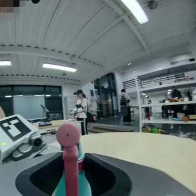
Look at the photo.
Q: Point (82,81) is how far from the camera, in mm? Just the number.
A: 4718
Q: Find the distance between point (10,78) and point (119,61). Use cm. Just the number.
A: 467.5
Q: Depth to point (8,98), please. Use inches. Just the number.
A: 86.2
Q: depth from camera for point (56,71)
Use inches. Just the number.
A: 125.3
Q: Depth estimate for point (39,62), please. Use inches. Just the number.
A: 91.2
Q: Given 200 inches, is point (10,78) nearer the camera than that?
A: Yes.
